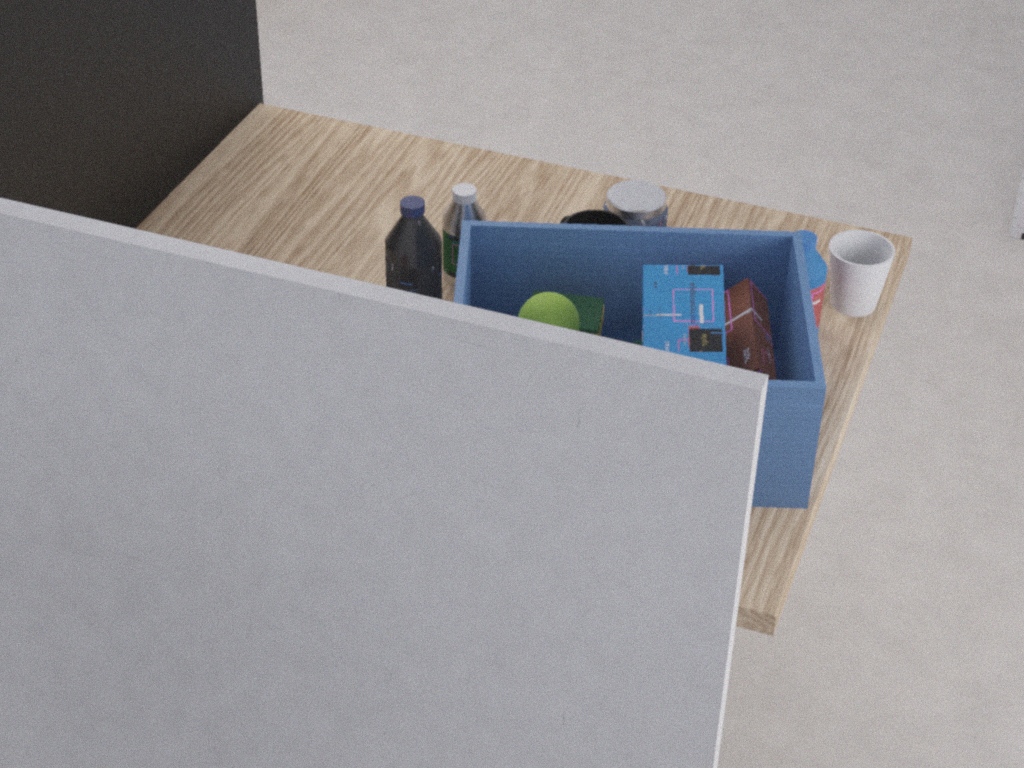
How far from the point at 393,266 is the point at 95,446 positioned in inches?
25.81

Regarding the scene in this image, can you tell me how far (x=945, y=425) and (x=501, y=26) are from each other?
1702 mm

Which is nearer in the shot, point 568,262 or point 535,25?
point 568,262

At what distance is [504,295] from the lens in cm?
220.0

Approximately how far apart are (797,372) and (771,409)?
0.465 feet

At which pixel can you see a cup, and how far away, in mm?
[858,270], 2244 mm

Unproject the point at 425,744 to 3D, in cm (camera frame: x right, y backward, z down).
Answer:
(-8.0, -168.1, 33.4)

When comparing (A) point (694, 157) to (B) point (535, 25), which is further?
(B) point (535, 25)

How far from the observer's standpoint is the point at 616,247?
84.71 inches

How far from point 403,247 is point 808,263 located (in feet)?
1.60

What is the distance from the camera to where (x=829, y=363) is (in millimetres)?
2220

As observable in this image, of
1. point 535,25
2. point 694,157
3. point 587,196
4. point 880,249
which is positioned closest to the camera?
point 880,249

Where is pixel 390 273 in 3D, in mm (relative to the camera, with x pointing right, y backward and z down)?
(-147, -2197, -134)

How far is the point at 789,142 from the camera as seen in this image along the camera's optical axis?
3968 mm

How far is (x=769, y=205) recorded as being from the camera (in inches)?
148.14

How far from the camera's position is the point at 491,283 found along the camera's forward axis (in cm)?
219.0

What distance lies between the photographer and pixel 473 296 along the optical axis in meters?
2.20

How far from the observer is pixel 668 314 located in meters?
2.00
